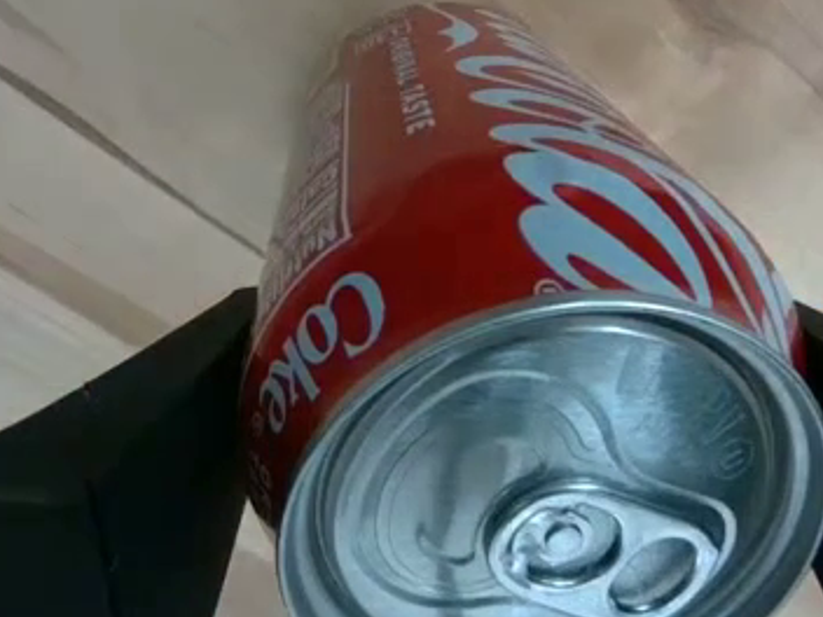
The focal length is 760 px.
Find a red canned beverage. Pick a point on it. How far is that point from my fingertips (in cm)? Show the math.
Where the fingertips would meet: pixel (523, 329), depth ≈ 10.9 cm
Red canned beverage: pixel (541, 447), depth ≈ 7.4 cm
Ahead = object depth − fingertip depth = 7.4 − 10.9 = -3.5 cm
Right of the fingertips ≈ -0.2 cm
Down from the fingertips ≈ 0.6 cm
Distance = √(ahead² + right² + down²) = √((-3.5)² + (-0.2)² + 0.6²) = 3.6 cm
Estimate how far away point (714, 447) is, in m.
0.08
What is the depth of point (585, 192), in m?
0.08
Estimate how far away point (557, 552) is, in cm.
7.7
